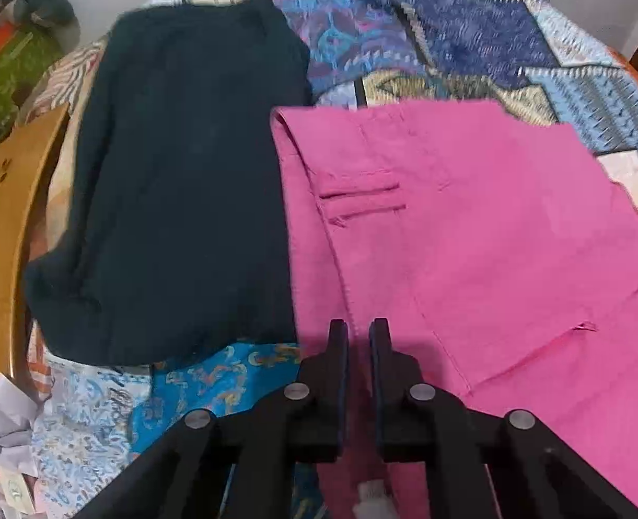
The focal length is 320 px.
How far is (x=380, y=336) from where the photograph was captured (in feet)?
0.34

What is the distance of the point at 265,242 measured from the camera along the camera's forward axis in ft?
0.50

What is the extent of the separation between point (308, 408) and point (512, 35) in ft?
1.56

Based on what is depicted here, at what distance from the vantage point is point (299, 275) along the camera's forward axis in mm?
134

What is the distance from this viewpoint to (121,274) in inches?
7.01

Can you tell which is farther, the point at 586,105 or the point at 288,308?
the point at 586,105

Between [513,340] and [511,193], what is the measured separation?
9.2 cm

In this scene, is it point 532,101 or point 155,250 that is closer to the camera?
point 155,250

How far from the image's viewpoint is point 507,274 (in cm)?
15.2

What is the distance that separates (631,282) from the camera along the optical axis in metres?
0.14

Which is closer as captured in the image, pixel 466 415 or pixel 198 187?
pixel 466 415

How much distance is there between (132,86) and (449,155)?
0.25 meters

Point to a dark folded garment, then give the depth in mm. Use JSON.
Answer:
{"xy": [175, 172], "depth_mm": 184}

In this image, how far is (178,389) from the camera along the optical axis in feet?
0.66

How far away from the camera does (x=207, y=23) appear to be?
8.69 inches

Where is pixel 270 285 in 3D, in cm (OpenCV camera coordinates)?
(-2.3, 1.2, 14.9)

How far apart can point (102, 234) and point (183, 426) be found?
181mm

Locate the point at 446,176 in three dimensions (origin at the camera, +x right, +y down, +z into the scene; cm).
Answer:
(7.1, -4.7, 16.7)
